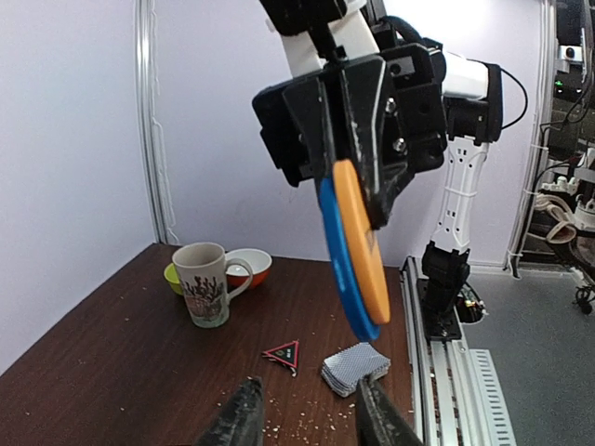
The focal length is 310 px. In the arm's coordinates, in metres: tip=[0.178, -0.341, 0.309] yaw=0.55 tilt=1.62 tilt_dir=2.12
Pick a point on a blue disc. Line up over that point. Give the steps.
Blue disc: pixel (366, 330)
Going straight down, the gripper lands at: (309, 391)
Offset right in the image ~ 0.014 m
Offset up in the image ~ -0.010 m (as if seen from straight overhead; perspective puts the point's pixel above the landing spot)
Image right, in the arm's axes = (cos(yaw), sin(yaw)) = (cos(0.55), sin(0.55)) = (0.853, 0.523)
Image up, in the arm's axes = (-sin(yaw), cos(yaw)) = (-0.523, 0.853)
Move = offset right * image right + offset up * image up = 0.014 * (0.853, 0.523) + (-0.010) * (-0.523, 0.853) = (0.017, -0.001) m
Goal = tip + move = (0.178, -0.341) + (0.017, -0.001) = (0.195, -0.342) m
Length of the move = sqrt(0.017**2 + (-0.001)**2) = 0.017 m
Already lined up (within 0.02 m)? 0.017 < 0.02, so yes
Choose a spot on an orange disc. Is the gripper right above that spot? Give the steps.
Orange disc: pixel (363, 242)
Going straight down, the gripper lands at: (309, 391)
Offset right in the image ~ 0.012 m
Offset up in the image ~ -0.004 m
Image right, in the arm's axes = (cos(yaw), sin(yaw)) = (cos(0.55), sin(0.55)) = (0.853, 0.523)
Image up, in the arm's axes = (-sin(yaw), cos(yaw)) = (-0.523, 0.853)
Move = offset right * image right + offset up * image up = 0.012 * (0.853, 0.523) + (-0.004) * (-0.523, 0.853) = (0.012, 0.003) m
Goal = tip + move = (0.178, -0.341) + (0.012, 0.003) = (0.190, -0.338) m
Length of the move = sqrt(0.012**2 + 0.003**2) = 0.012 m
Lined up (within 0.02 m)? 0.012 < 0.02, so yes
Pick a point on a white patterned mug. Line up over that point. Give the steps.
White patterned mug: pixel (199, 283)
Going straight down, the gripper lands at: (309, 391)
Offset right in the image ~ -0.187 m
Offset up in the image ~ 0.353 m
Image right, in the arm's axes = (cos(yaw), sin(yaw)) = (cos(0.55), sin(0.55)) = (0.853, 0.523)
Image up, in the arm's axes = (-sin(yaw), cos(yaw)) = (-0.523, 0.853)
Move = offset right * image right + offset up * image up = -0.187 * (0.853, 0.523) + 0.353 * (-0.523, 0.853) = (-0.344, 0.203) m
Goal = tip + move = (0.178, -0.341) + (-0.344, 0.203) = (-0.166, -0.138) m
Length of the move = sqrt((-0.344)**2 + 0.203**2) = 0.399 m
Already lined up (within 0.02 m)? 0.399 >= 0.02, so no
